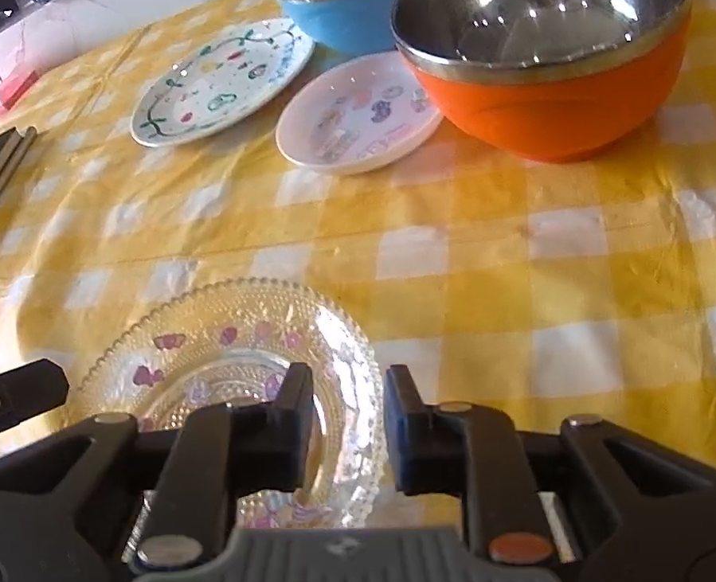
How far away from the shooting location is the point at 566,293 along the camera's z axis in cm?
20.7

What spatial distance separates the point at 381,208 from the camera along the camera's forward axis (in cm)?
27.0

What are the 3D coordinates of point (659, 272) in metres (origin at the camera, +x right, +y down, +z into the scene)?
(0.109, -0.005, 0.196)

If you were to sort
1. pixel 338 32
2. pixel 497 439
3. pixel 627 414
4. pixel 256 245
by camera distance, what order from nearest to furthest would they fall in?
pixel 497 439, pixel 627 414, pixel 256 245, pixel 338 32

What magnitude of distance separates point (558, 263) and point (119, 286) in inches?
8.86

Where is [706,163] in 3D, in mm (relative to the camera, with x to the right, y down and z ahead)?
(147, -50, 215)

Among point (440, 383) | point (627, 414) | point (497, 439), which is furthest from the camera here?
point (440, 383)

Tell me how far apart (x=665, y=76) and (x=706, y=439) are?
5.11 inches

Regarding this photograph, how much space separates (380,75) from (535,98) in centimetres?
15.8

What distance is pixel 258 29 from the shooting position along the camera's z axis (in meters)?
0.43

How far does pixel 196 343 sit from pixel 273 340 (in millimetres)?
35

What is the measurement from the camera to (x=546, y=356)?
0.644 feet

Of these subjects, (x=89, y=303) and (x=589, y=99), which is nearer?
(x=589, y=99)

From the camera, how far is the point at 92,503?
6.7 centimetres

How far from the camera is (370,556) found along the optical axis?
2.27 inches

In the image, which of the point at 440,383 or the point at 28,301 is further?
the point at 28,301

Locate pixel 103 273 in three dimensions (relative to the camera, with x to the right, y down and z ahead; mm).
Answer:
(-146, -8, 320)

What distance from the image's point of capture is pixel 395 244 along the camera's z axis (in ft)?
0.83

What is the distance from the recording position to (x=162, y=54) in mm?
510

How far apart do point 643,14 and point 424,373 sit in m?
0.17

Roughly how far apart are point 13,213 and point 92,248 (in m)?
0.14

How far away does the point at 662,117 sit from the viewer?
0.787ft

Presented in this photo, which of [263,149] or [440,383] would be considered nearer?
[440,383]
